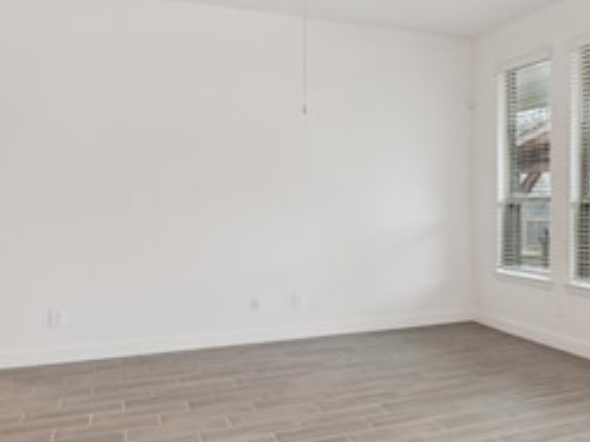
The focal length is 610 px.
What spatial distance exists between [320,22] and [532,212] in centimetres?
278

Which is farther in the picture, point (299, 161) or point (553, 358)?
point (299, 161)

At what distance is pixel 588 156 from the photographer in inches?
192

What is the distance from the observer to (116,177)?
5395 mm

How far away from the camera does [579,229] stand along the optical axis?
16.3ft

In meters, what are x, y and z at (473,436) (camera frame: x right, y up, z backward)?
(1.01, -1.19, -3.31)

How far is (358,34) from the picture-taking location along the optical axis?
6.01m

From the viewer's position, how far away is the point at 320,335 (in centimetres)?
595

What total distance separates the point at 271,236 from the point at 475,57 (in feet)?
9.73

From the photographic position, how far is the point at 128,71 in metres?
5.39

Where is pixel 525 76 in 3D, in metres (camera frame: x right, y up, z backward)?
(2.32, 1.45, -5.75)

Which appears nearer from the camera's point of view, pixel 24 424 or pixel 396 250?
pixel 24 424

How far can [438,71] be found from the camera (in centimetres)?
632

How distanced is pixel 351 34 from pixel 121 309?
3344mm

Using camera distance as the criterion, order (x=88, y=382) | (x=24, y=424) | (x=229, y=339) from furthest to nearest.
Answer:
(x=229, y=339), (x=88, y=382), (x=24, y=424)

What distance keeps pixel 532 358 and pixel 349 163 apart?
252 centimetres

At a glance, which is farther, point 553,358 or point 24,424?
point 553,358

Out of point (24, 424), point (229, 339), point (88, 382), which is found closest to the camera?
point (24, 424)

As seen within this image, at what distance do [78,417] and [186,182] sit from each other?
2.27 meters

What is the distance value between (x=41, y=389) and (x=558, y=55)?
16.0ft

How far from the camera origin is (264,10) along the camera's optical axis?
18.6 ft

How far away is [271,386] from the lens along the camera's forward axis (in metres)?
4.41

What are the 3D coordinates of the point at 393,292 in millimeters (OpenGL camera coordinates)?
(1059, -732, -6219)
